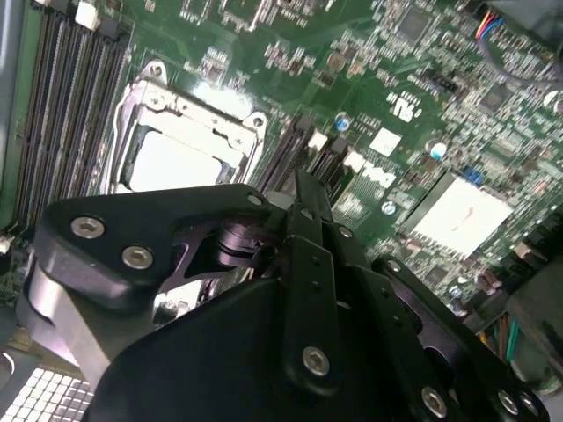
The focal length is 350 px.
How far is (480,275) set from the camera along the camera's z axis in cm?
23.8

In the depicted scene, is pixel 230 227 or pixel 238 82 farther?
pixel 238 82

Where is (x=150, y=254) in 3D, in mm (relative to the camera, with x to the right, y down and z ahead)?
(-28, 10, 75)

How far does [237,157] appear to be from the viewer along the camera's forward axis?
7.45 inches

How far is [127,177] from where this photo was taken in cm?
19.8

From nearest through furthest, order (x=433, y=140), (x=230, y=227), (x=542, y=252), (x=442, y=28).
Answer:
1. (x=230, y=227)
2. (x=442, y=28)
3. (x=433, y=140)
4. (x=542, y=252)

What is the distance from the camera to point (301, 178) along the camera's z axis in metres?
0.160

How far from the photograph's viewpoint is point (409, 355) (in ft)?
0.252

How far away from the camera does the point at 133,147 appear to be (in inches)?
7.40

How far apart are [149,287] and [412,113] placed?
0.528 feet

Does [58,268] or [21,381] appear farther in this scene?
[21,381]

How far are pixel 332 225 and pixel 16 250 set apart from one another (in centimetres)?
19.3

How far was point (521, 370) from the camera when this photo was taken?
207mm

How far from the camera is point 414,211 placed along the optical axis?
0.210 meters

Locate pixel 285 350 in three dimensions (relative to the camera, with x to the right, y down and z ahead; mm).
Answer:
(1, 26, 64)

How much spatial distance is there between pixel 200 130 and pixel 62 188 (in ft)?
0.311

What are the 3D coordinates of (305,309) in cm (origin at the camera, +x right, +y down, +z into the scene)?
(0.6, 2.2, 7.7)

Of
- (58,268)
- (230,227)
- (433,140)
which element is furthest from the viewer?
(433,140)

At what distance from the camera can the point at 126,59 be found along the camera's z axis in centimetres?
16.9

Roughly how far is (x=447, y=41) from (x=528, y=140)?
74mm

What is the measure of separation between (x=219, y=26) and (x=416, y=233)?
0.528 feet

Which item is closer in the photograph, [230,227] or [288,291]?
[288,291]
